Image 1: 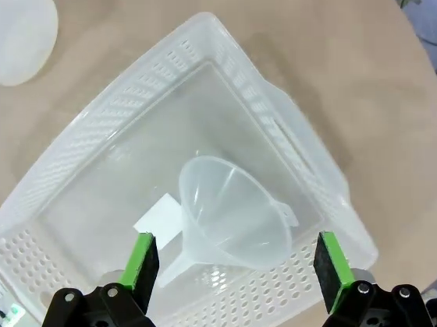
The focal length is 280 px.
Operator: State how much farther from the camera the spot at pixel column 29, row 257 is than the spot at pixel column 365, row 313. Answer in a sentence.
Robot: Along the optical axis, the spot at pixel column 29, row 257 is offset behind the spot at pixel column 365, row 313 by 6.2 inches.
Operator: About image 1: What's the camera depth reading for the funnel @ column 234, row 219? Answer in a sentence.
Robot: The range from the camera to the funnel @ column 234, row 219 is 10.3 inches.
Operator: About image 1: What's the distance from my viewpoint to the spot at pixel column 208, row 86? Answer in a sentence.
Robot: From where the picture was taken, the spot at pixel column 208, row 86 is about 9.4 inches away.
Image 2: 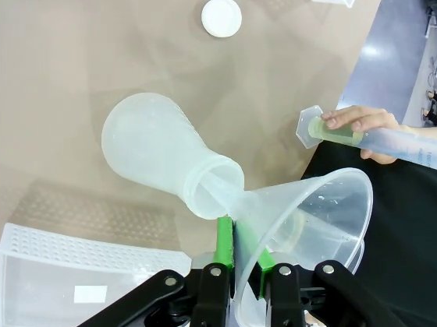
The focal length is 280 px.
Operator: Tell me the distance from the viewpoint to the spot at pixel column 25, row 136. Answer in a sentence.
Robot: In camera coordinates, the spot at pixel column 25, row 136 has a depth of 9.9 inches.
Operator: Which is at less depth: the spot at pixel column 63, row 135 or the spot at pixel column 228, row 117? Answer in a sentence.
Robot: Comparing the spot at pixel column 63, row 135 with the spot at pixel column 228, row 117, the nearer to the camera is the spot at pixel column 63, row 135.
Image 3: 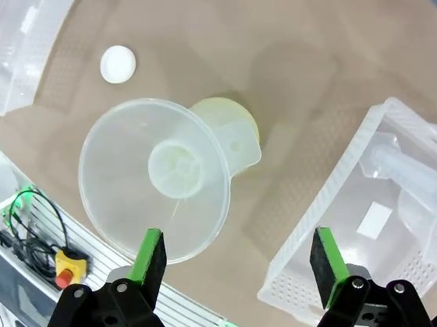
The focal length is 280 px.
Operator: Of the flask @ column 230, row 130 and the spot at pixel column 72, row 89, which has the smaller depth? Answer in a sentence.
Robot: Between the spot at pixel column 72, row 89 and the flask @ column 230, row 130, the nearer to the camera turns out to be the flask @ column 230, row 130.
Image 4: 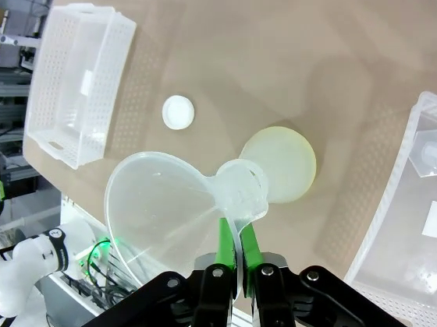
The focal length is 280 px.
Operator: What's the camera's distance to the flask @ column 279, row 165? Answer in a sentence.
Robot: The flask @ column 279, row 165 has a depth from the camera of 14.9 inches.
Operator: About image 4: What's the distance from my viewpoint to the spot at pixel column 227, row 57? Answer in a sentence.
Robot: The camera is separated from the spot at pixel column 227, row 57 by 15.8 inches.
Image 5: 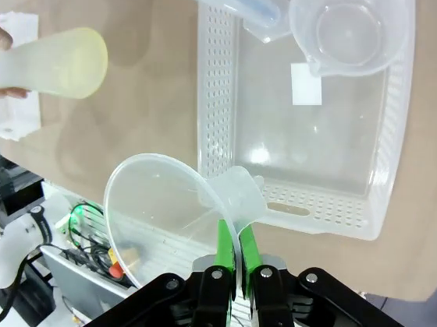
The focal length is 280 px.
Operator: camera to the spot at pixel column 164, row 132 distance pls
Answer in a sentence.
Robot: The spot at pixel column 164, row 132 sits 16.8 inches from the camera.
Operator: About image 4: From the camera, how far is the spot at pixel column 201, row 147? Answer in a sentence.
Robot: Seen from the camera, the spot at pixel column 201, row 147 lies at a depth of 17.1 inches.
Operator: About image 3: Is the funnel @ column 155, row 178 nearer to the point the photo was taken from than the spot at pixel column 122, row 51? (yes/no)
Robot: yes
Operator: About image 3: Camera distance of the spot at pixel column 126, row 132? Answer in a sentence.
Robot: The distance from the camera to the spot at pixel column 126, row 132 is 6.9 inches.
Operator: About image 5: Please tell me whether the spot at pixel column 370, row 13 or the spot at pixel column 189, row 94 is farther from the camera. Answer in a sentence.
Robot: When the spot at pixel column 370, row 13 and the spot at pixel column 189, row 94 are compared by camera distance, the farther is the spot at pixel column 189, row 94.
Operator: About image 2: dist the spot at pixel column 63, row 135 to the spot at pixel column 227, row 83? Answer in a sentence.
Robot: The straight-line distance between the spot at pixel column 63, row 135 and the spot at pixel column 227, row 83 is 8.6 inches.
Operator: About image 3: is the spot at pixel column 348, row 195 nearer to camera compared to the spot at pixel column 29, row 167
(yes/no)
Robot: yes
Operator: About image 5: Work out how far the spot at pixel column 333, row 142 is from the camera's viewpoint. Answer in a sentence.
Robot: From the lens, the spot at pixel column 333, row 142 is about 12.9 inches away.
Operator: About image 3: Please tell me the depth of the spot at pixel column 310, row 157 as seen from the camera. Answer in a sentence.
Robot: The spot at pixel column 310, row 157 lies at roughly 13.8 inches from the camera.
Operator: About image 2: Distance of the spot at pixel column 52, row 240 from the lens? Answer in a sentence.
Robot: The camera is separated from the spot at pixel column 52, row 240 by 11.1 inches.
